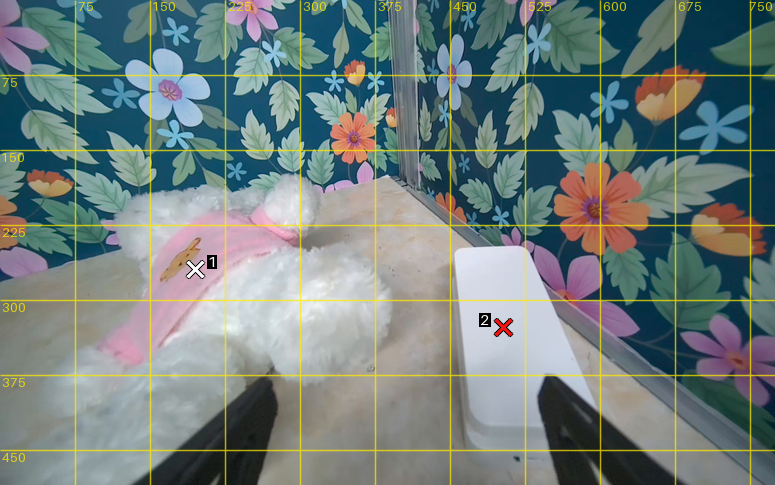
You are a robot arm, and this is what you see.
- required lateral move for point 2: Right
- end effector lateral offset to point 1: Left: 137 millimetres
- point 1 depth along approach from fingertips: 88 millimetres
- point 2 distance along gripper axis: 78 millimetres
